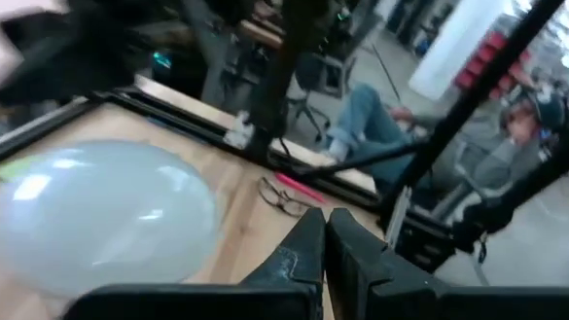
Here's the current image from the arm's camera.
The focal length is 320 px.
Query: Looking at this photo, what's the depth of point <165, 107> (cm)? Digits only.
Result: 79.4
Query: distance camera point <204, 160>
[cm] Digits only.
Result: 71.2
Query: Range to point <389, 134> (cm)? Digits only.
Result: 167.4
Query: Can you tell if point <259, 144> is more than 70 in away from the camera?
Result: No
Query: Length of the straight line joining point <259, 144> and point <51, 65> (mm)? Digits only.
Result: 574
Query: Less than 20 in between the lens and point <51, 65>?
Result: Yes
